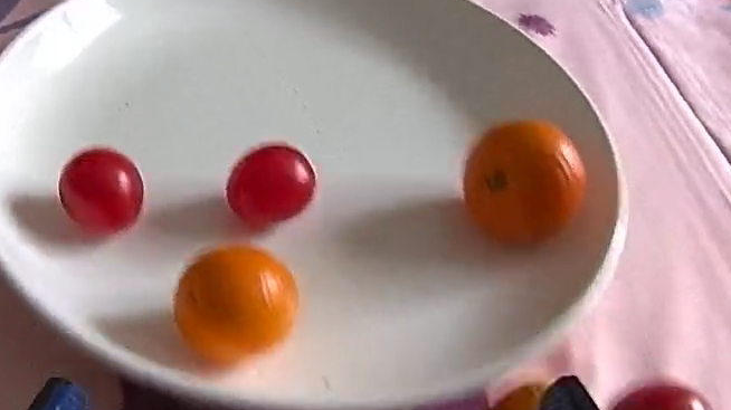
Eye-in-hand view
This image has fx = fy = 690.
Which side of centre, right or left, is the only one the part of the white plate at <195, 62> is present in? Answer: left
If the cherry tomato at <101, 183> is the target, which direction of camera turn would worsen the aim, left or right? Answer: right
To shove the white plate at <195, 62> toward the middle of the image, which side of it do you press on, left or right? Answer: left
